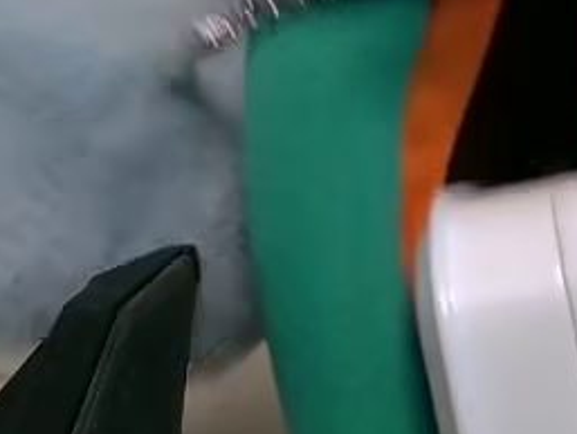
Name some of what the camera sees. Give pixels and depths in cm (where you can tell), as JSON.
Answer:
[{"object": "white pencil case", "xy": [566, 390], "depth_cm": 10.7}, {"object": "grey plush animal", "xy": [7, 163]}]

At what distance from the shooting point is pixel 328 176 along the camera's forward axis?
0.12 m

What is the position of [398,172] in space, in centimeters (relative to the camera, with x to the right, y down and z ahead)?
(1.5, -0.6, 11.9)

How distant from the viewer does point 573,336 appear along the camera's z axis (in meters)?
0.11

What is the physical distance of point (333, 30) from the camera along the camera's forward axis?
0.398 feet

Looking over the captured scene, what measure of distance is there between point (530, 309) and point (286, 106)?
0.142ft

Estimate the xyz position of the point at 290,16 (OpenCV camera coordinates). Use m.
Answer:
(0.001, -0.028, 0.125)

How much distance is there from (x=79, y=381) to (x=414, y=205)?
5.0 centimetres

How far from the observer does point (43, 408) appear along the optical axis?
0.288 ft

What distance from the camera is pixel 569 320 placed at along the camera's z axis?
0.11 metres

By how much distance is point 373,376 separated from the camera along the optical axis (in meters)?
0.12

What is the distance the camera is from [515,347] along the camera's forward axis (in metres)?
0.11

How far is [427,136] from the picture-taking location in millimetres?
119
